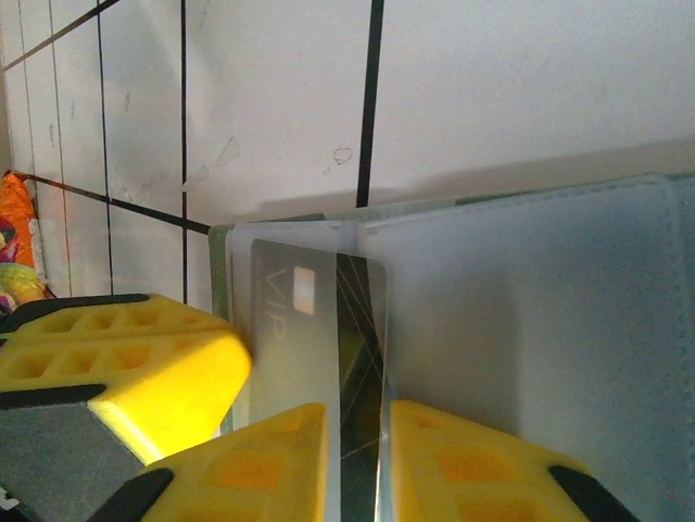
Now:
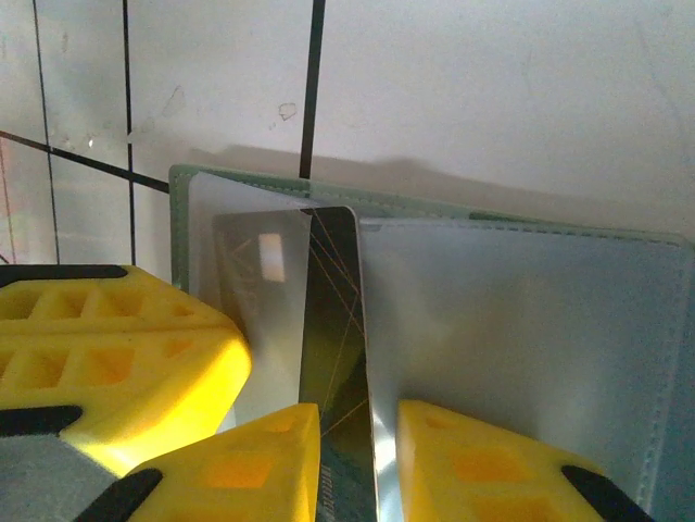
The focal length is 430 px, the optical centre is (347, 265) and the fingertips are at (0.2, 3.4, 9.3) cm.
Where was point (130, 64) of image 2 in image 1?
[187, 120]
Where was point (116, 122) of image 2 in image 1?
[172, 173]
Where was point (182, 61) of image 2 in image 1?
[237, 114]
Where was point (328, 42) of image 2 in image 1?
[383, 88]
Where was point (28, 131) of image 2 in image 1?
[90, 183]
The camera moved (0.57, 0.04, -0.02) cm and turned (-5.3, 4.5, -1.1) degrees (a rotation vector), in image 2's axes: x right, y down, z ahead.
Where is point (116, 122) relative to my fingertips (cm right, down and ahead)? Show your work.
In image 1: (172, 173)
Lens distortion: small, but the point shifts too little to triangulate reliably
Estimated depth ≈ 17.4 cm
Right of the camera = (x - centre x) × depth / focal length = (116 - 347) × 17.4 / 430 = -9.3 cm
Down from the camera = (y - centre y) × depth / focal length = (122 - 265) × 17.4 / 430 = -5.8 cm
From the fingertips = (right, down, depth) - fingertips = (-9.3, -5.8, 17.4) - (0.2, 3.4, 9.3) = (-9.5, -9.2, 8.1) cm
Between the fingers? no
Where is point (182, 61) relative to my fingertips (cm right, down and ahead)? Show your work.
In image 1: (237, 114)
Lens distortion: small
Corrected for the turn = (237, 114) rotated by (5.3, -4.5, 1.1) degrees = (199, 61)
Shift in x = 199 - 182 = 17 px
Pixels from centre = 199 - 347 = -148 px
Depth = (focal length × move right - pixels from centre × move ahead) / shift = (430 × 0.57 - (-148) × (-0.02)) / 17 = (245.1 - 2.96) / 17 = 242.14 / 17 = 14.2 cm
Right of the camera = (x - centre x) × depth / focal length = (182 - 347) × 14.2 / 430 = -5.4 cm
Down from the camera = (y - centre y) × depth / focal length = (61 - 265) × 14.2 / 430 = -6.7 cm
From the fingertips = (right, down, depth) - fingertips = (-5.4, -6.7, 14.2) - (0.2, 3.4, 9.3) = (-5.6, -10.1, 4.9) cm
Between the fingers? no
